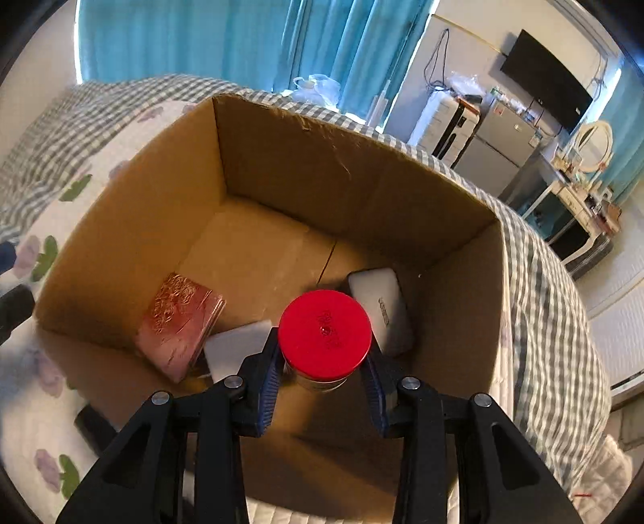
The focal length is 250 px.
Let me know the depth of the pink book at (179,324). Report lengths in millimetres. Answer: 147 millimetres
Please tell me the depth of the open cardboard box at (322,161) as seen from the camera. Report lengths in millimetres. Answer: 156 millimetres
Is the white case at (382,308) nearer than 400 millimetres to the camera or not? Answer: yep
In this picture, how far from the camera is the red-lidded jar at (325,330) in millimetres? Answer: 90 millimetres
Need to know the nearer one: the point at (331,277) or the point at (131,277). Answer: the point at (131,277)
